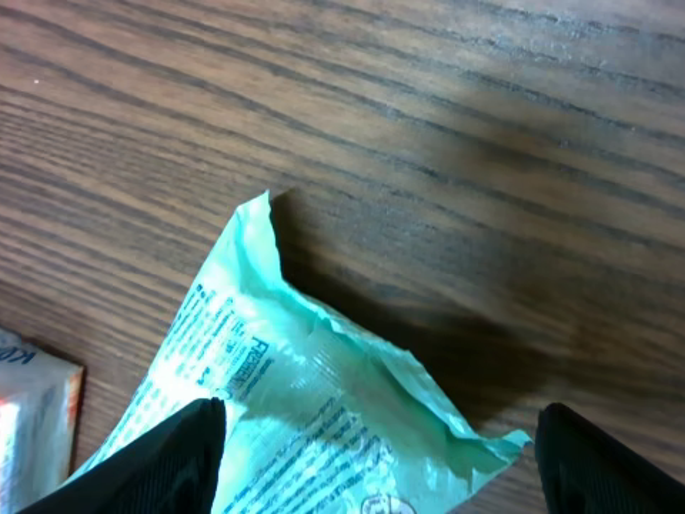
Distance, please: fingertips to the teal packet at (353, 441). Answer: Straight-line range from the fingertips to the teal packet at (353, 441): 7 mm.
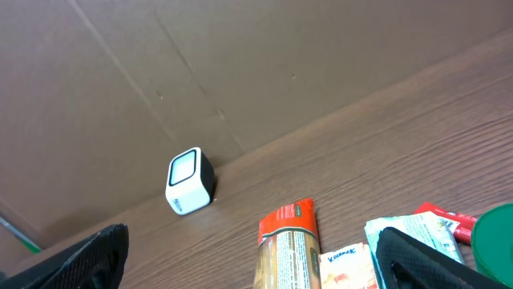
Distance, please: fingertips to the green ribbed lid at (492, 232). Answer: Straight-line range from the fingertips to the green ribbed lid at (492, 232): 153 mm.
